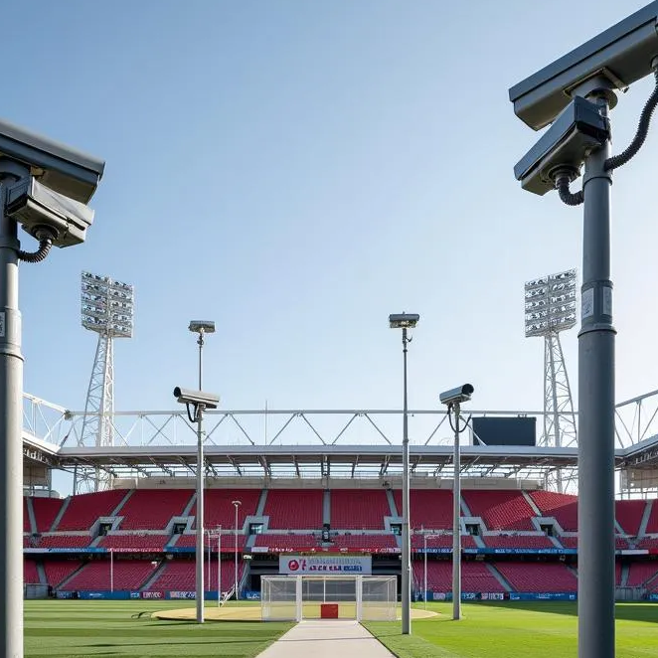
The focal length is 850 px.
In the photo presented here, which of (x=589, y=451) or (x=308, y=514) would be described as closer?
(x=589, y=451)

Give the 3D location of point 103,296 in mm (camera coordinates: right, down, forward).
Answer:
(-20989, -2971, 79250)

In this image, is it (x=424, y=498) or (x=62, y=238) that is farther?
(x=424, y=498)

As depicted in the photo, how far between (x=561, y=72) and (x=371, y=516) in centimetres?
6232

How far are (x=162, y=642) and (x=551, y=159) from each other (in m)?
17.8

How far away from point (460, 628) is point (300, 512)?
1669 inches

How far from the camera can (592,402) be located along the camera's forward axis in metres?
7.77

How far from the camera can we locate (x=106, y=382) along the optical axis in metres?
77.1

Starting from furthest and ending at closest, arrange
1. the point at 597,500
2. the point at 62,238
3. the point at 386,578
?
the point at 386,578
the point at 62,238
the point at 597,500

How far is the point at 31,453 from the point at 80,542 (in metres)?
8.16

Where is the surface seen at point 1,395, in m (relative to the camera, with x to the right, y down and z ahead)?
(-3.23, 0.65, 8.33)

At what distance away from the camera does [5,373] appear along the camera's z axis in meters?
8.42

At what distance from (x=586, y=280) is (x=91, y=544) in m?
63.8

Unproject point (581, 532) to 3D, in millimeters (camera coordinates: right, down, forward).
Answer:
(2300, 1851, 7685)

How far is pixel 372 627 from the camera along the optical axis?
2723 centimetres

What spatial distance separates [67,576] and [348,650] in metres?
49.6

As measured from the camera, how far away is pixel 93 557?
65.9 meters

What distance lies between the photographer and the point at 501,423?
67.6 meters

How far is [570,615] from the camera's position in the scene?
36.8 meters

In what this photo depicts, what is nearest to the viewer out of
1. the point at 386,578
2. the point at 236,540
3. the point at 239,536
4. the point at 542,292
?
the point at 386,578

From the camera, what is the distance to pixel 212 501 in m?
71.3

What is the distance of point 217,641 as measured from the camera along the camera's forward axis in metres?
22.0

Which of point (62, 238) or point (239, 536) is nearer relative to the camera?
point (62, 238)
